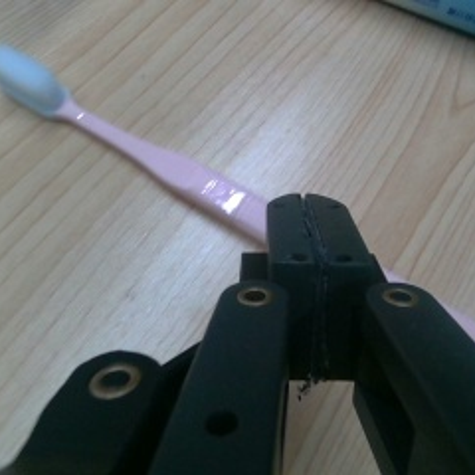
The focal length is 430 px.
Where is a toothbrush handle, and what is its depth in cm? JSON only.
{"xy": [202, 187], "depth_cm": 14.7}
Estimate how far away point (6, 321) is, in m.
0.125
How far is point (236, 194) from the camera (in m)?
0.147
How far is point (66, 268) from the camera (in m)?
0.133
